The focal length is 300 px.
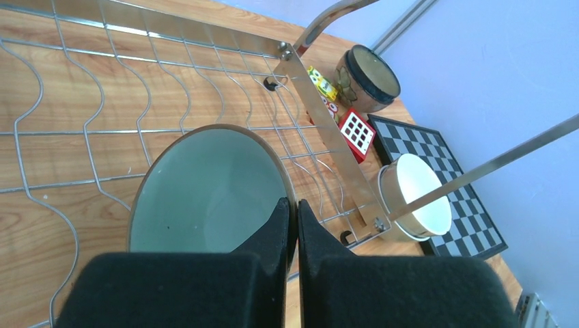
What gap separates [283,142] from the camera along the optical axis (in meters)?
0.417

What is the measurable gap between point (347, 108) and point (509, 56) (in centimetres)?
41.2

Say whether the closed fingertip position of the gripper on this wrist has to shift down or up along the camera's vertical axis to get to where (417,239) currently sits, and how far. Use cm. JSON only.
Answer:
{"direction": "down", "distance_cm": 7.6}

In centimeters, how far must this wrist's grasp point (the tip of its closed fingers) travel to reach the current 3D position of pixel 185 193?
7.8

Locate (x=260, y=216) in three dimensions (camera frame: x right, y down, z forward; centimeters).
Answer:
(-2.1, 3.0, 17.7)

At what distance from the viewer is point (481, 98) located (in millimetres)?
694

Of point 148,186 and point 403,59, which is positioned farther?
point 403,59

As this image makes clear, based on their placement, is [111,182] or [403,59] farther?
[403,59]

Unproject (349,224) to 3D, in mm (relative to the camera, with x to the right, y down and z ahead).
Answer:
(76, 80, 413)

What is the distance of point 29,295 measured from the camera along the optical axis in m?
0.193

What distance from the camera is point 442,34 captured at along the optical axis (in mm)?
736

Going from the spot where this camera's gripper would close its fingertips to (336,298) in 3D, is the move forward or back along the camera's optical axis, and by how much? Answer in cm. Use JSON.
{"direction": "back", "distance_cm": 11.8}

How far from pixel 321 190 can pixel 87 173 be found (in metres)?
0.274

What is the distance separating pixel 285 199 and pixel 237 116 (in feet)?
0.902

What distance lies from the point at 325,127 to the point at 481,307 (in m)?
0.372

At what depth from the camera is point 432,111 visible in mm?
773

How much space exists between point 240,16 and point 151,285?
1.847ft

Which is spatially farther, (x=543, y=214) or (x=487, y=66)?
(x=487, y=66)

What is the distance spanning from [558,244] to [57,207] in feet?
2.812

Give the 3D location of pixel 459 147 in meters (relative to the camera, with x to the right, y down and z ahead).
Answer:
(0.414, -0.048, 0.738)

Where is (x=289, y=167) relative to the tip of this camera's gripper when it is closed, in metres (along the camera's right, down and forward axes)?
(-0.007, -0.017, 0.250)

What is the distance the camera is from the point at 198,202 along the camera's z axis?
18.9 cm

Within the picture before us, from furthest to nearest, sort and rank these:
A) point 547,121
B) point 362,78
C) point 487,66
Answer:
point 487,66
point 547,121
point 362,78

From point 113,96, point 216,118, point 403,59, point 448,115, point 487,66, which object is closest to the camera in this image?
point 113,96

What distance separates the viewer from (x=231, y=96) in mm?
402

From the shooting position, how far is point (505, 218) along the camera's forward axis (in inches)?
26.89

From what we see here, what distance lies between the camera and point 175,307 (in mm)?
31
